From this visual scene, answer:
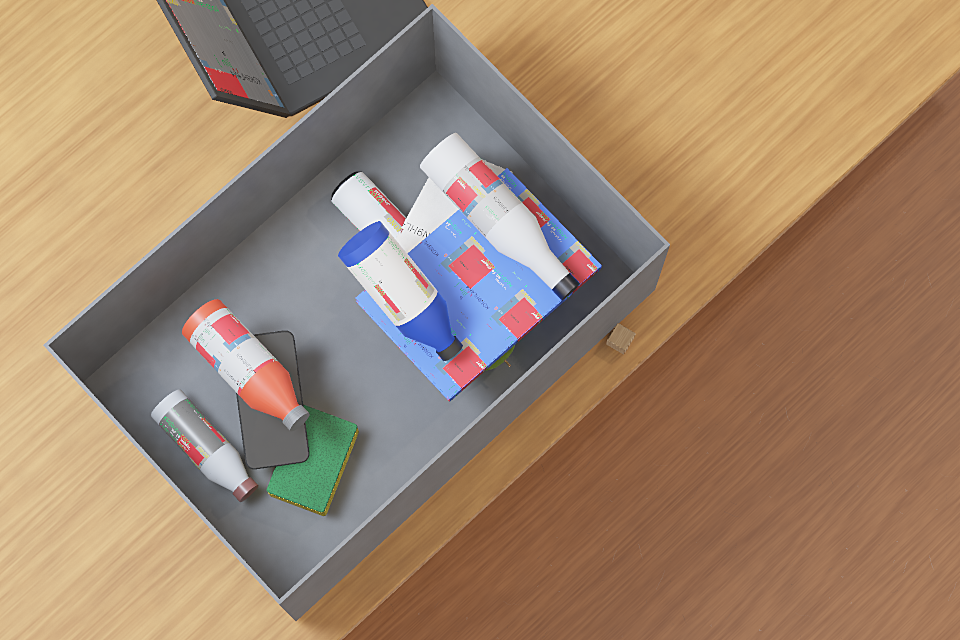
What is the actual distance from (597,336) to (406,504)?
0.32 m

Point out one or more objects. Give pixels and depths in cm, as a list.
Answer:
- sponge [320, 467]: 258.9 cm

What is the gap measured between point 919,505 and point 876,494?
6.6 centimetres

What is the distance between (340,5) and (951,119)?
1101 mm

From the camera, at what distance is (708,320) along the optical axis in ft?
10.79

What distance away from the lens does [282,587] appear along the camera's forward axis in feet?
8.52

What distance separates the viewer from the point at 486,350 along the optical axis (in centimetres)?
253.9

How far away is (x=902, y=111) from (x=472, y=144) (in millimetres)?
546

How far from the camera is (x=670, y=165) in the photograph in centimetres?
271.7

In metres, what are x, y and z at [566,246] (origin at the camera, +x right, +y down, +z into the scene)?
(0.103, -0.088, 2.575)

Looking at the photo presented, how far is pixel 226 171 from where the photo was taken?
2.71 meters

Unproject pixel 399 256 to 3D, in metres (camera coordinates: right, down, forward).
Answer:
(-0.092, -0.073, 2.465)

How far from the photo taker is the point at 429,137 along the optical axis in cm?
272.2

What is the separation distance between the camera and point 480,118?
272.7 centimetres

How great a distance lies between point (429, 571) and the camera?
3206 mm

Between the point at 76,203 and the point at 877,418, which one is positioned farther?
the point at 877,418

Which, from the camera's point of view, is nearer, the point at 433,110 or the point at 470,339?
the point at 470,339
